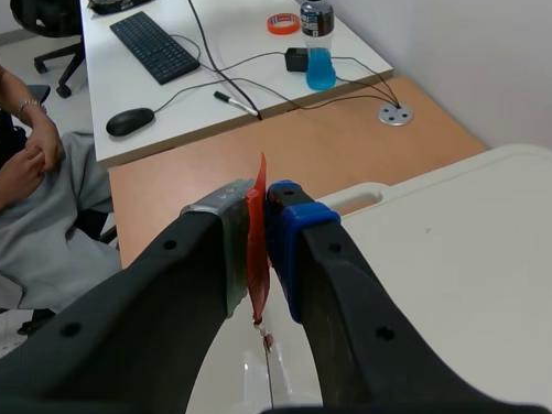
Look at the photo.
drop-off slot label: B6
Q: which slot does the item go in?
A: Slot B6
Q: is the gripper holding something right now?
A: Yes, it has a thin red-orange item pinched between its fingers.
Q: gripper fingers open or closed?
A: They're closed around a thin red-orange item.
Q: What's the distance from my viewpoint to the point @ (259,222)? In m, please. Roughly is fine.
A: 0.12 metres
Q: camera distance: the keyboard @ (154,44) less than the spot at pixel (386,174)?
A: No
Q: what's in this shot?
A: A gripper pinches a thin red-orange item over a white surface, with a desk holding a keyboard, mouse, bottle and tape behind it and a seated person on the left.
